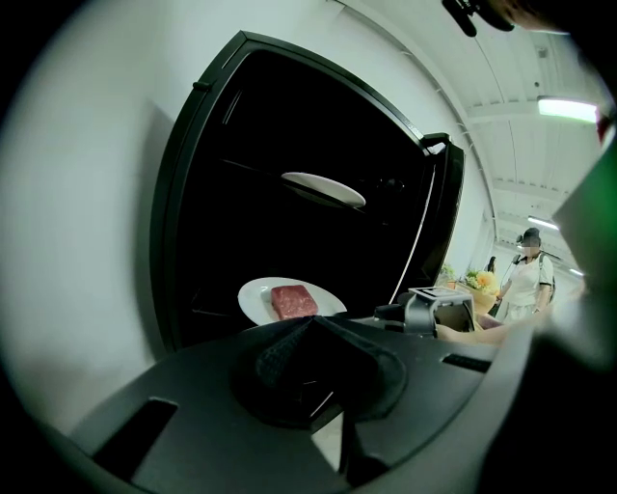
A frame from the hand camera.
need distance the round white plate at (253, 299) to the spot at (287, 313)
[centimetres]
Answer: Approximately 6.0cm.
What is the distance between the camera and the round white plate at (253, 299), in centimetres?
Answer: The camera is 21.9cm from the round white plate at (253, 299).
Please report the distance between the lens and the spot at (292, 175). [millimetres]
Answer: It's about 189mm away.
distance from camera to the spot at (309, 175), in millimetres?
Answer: Roughly 181mm from the viewpoint.
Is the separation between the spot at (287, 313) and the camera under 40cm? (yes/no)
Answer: Yes.
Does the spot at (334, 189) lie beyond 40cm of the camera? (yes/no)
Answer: No.
